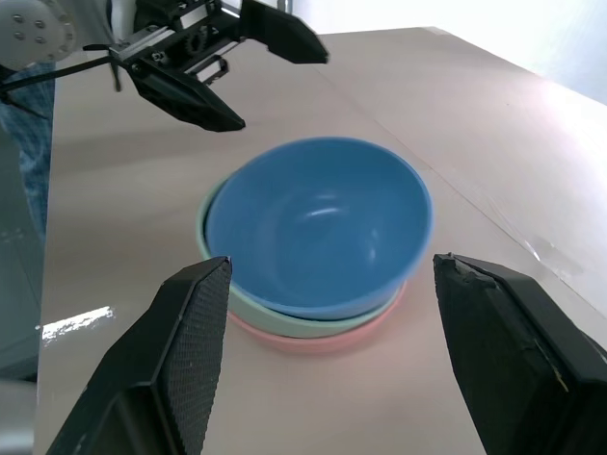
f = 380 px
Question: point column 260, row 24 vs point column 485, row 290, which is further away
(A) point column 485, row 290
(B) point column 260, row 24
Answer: (B) point column 260, row 24

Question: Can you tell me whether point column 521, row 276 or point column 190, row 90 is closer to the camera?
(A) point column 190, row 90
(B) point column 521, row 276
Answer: (B) point column 521, row 276

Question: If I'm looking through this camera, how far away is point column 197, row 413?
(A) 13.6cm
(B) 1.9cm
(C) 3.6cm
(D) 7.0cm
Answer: (D) 7.0cm

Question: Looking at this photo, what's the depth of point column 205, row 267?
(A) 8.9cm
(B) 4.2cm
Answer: (A) 8.9cm

